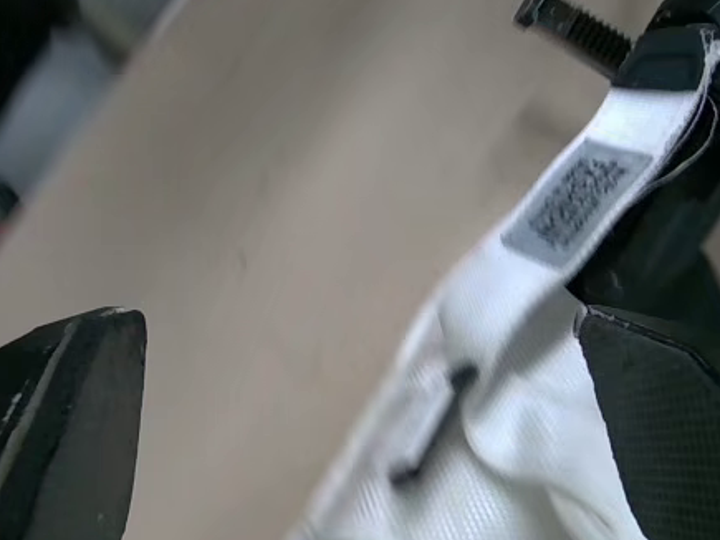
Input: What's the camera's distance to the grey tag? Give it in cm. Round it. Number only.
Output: 18
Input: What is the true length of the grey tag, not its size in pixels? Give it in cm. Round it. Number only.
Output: 4
